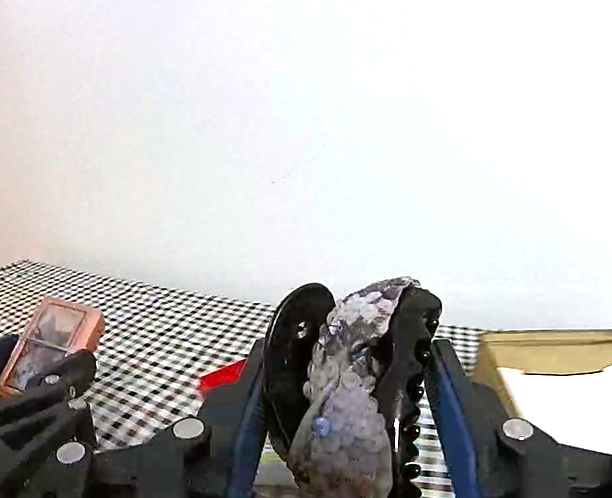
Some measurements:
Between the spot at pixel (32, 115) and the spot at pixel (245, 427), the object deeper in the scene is the spot at pixel (32, 115).
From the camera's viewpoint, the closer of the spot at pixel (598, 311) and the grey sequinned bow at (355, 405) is the grey sequinned bow at (355, 405).
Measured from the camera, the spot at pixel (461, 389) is 9 centimeters away.
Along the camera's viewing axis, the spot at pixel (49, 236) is 63 centimeters out.
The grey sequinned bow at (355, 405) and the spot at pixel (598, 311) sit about 46 centimeters from each other.
